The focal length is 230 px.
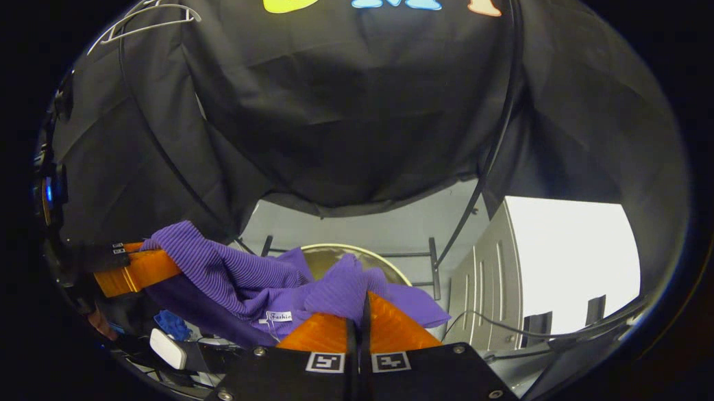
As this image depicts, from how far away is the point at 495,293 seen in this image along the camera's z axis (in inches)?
15.55

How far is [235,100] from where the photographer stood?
2.348 feet

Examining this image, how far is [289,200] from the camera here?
1231 millimetres

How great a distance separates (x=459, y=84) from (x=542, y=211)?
2.164 ft

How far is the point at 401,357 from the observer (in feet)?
0.205

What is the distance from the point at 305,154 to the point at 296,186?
23.1 centimetres

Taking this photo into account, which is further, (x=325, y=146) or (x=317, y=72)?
(x=325, y=146)

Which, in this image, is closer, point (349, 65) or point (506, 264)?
point (506, 264)

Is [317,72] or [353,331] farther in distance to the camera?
[317,72]

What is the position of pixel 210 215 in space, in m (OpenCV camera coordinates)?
(-0.836, 0.105, 1.053)

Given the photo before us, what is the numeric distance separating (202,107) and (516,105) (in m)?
1.449

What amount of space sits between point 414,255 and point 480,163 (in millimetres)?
678

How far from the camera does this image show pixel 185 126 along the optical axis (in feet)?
2.534

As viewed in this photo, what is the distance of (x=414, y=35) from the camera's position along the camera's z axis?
1.839ft

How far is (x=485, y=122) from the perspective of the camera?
2.841ft

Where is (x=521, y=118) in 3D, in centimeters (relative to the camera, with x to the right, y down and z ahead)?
(78.1, -44.0, 75.8)

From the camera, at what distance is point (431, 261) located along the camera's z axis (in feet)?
3.307
